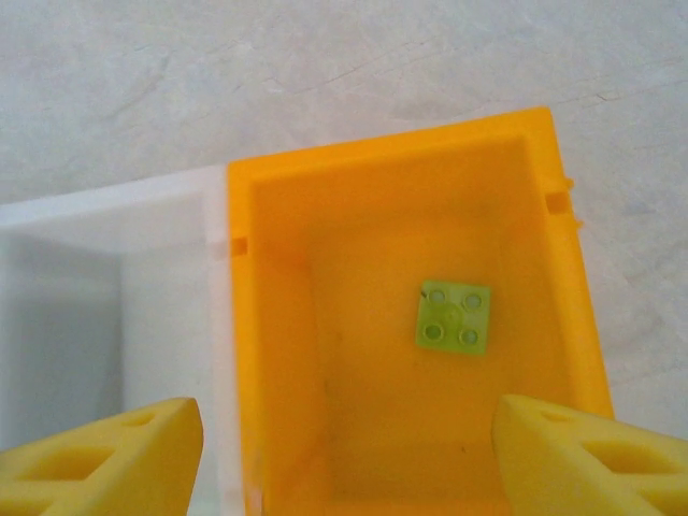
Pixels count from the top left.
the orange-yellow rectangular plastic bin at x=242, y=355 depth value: 15.2 centimeters
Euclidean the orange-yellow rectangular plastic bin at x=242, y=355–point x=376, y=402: 9.0 centimeters
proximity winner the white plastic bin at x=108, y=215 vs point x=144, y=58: the white plastic bin at x=108, y=215
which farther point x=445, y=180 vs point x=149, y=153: point x=149, y=153
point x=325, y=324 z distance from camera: 22.3 centimeters
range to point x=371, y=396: 21.4 centimeters
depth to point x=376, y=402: 21.3 centimeters
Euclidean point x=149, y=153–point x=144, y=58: 6.8 centimeters
